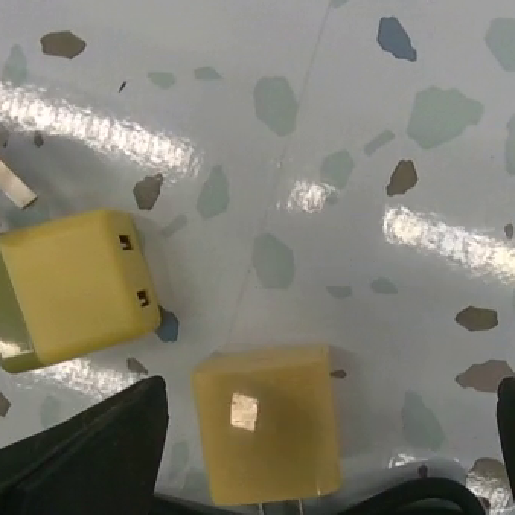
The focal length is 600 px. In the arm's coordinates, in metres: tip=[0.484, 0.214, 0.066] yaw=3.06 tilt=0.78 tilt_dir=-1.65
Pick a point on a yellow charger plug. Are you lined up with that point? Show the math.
Yellow charger plug: at (61, 287)
Where the gripper would land, going straight down: (332, 371)
Offset right in the picture ≈ -0.077 m
Offset up in the picture ≈ 0.025 m
Picture right, in the arm's axes = (cos(yaw), sin(yaw)) = (cos(3.06), sin(3.06)) = (-0.997, 0.082)
Picture up, in the arm's axes = (-sin(yaw), cos(yaw)) = (-0.082, -0.997)
Move = offset right * picture right + offset up * picture up = -0.077 * (-0.997, 0.082) + 0.025 * (-0.082, -0.997) = (0.075, -0.031) m
New position = tip + move = (0.484, 0.214) + (0.075, -0.031) = (0.559, 0.183) m
Length of the move = sqrt(0.075^2 + (-0.031)^2) = 0.081 m
Lined up (within 0.02 m)? 0.081 >= 0.02, so no
